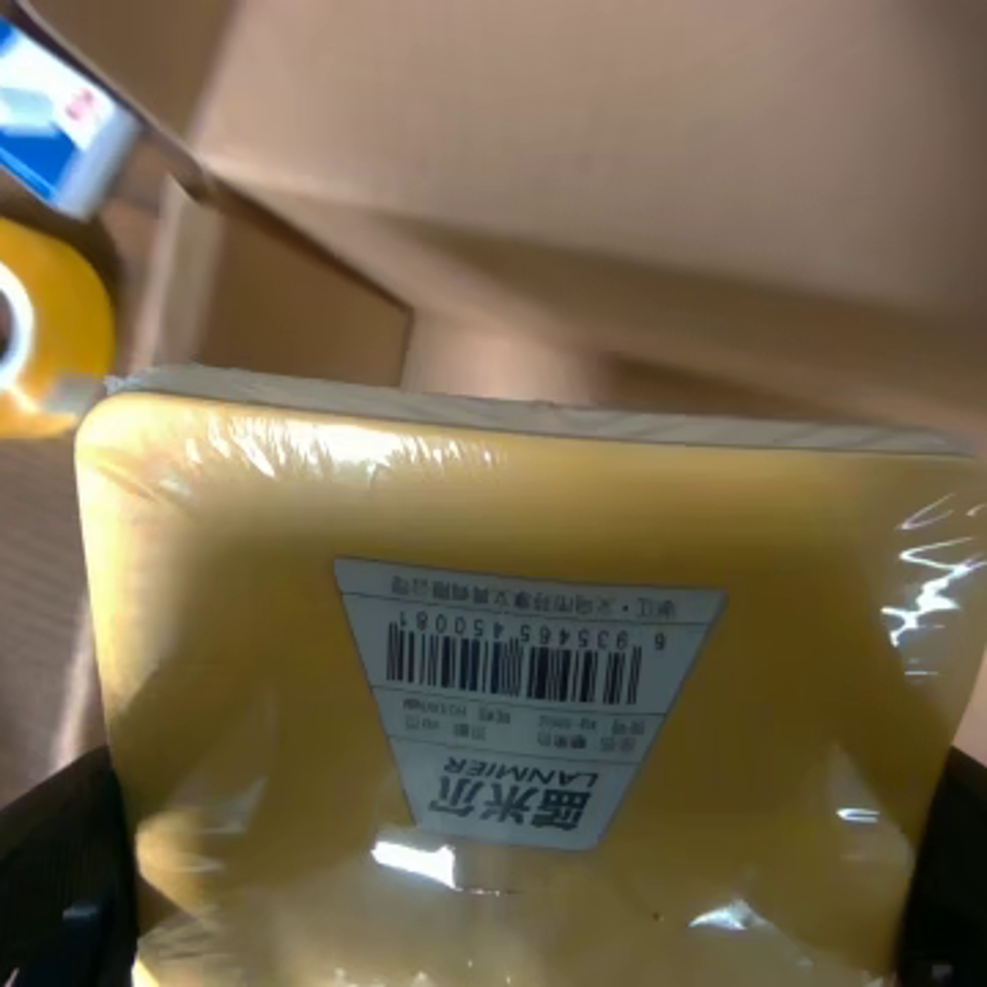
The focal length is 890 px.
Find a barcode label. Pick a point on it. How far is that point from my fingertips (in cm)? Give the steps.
Where the fingertips would meet: at (499, 816), depth ≈ 9.5 cm
Barcode label: at (505, 670), depth ≈ 7.2 cm
Forward = object depth - fingertip depth = 7.2 - 9.5 = -2.3 cm
Right of the fingertips ≈ 0.1 cm
Down from the fingertips ≈ -2.0 cm
Straight-line distance = sqrt(forward^2 + right^2 + down^2) = sqrt((-2.3)^2 + 0.1^2 + (-2.0)^2) = 3.0 cm
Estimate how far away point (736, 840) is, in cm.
7.8
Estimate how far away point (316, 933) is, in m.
0.08
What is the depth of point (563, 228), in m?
0.11
